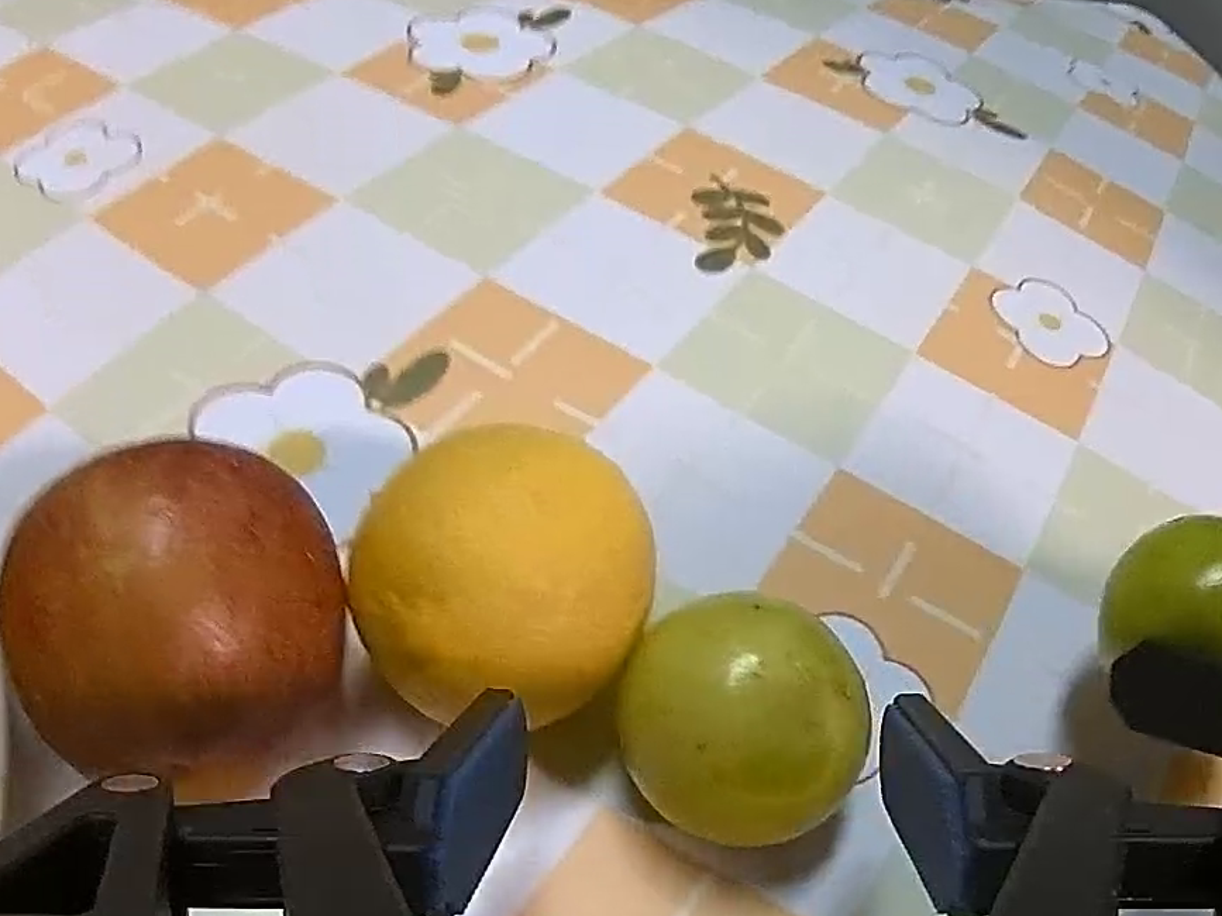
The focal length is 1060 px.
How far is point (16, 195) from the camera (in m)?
0.265
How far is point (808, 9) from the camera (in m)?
0.441
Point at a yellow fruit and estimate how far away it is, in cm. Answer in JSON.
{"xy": [503, 560], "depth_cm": 17.1}
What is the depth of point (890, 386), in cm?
29.0
